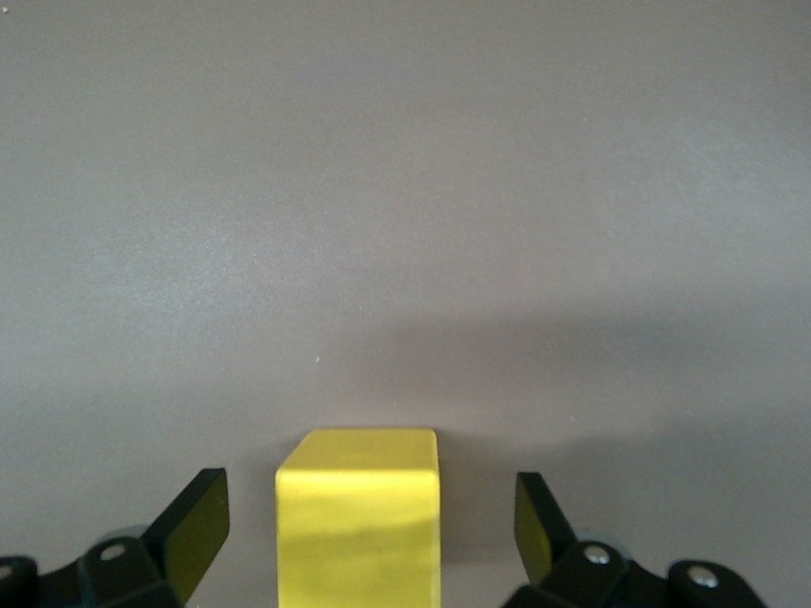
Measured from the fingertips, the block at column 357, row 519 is 0.8 inches away.
